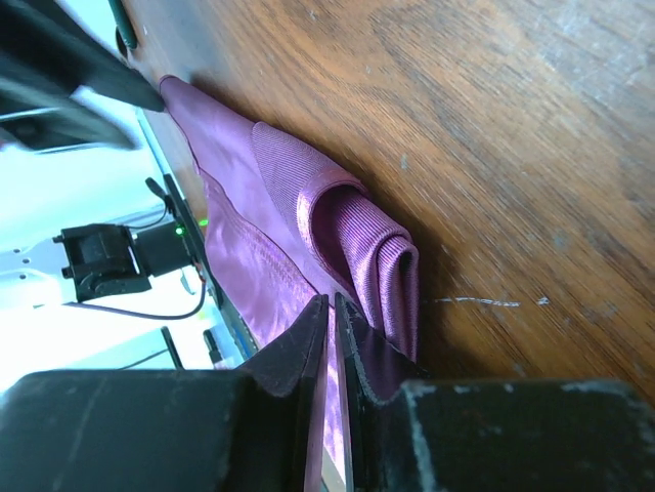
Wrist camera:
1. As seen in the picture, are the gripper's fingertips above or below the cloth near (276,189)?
Below.
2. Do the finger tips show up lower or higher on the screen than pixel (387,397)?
Higher.
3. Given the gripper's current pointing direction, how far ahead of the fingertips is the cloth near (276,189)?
2.0 centimeters.
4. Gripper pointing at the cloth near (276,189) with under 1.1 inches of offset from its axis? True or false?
False.
